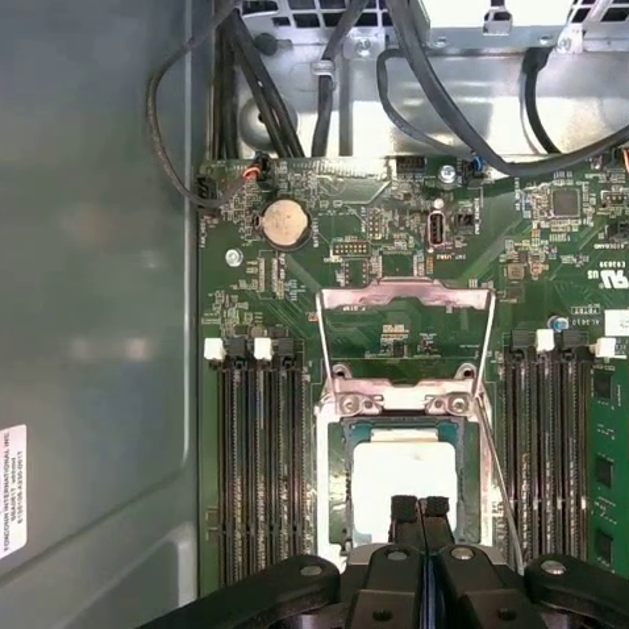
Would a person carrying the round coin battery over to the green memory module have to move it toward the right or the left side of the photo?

right

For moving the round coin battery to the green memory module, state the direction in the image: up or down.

down

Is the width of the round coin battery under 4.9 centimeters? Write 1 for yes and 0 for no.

1

